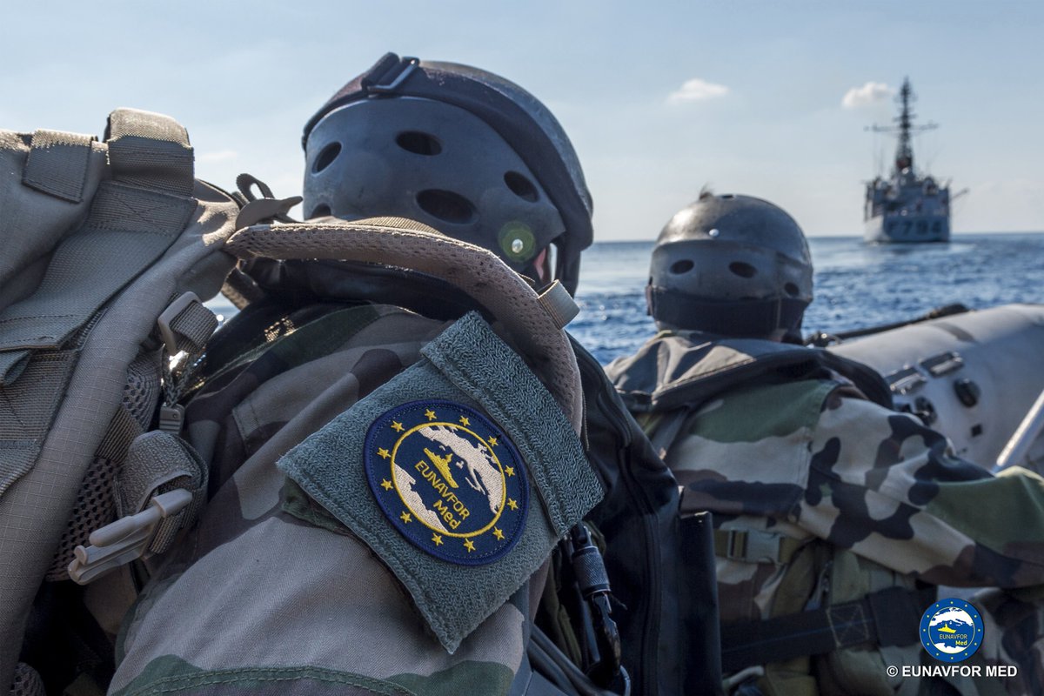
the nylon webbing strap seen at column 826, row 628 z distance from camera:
61.8 inches
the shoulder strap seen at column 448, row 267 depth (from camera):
34.8 inches
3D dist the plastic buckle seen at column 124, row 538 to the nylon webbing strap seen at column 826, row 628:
39.1 inches
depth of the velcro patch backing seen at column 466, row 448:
32.8 inches
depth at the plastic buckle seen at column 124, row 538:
31.3 inches
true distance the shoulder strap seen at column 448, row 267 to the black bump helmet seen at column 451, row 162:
9.7 inches
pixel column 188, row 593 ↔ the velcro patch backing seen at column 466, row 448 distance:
7.3 inches
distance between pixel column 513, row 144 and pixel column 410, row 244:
11.8 inches
